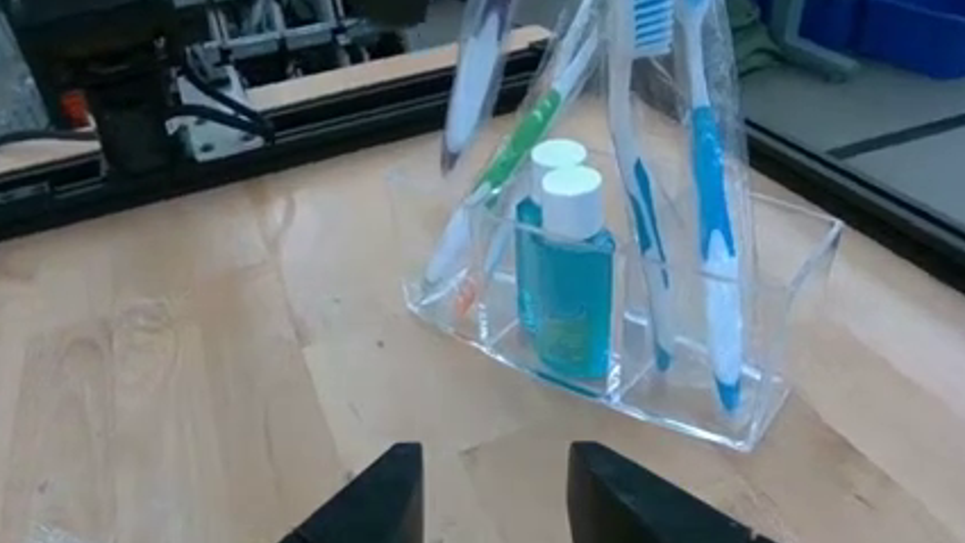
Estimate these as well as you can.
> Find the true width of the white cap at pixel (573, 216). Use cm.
approx. 2 cm
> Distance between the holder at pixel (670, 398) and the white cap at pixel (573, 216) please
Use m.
approx. 0.09 m
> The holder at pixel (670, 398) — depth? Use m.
approx. 0.31 m
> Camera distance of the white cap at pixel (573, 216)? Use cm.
approx. 27 cm
